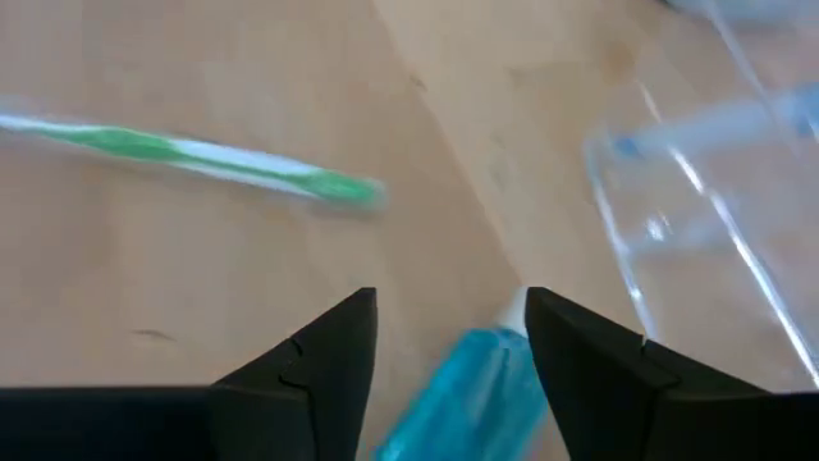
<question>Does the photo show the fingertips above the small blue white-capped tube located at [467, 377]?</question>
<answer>Yes.</answer>
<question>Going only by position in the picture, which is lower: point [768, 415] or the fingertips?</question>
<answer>Point [768, 415].</answer>
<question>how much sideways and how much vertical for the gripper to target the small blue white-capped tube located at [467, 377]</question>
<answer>8 millimeters right; 38 millimeters down.</answer>
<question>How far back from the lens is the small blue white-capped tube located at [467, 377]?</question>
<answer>137 millimeters.</answer>
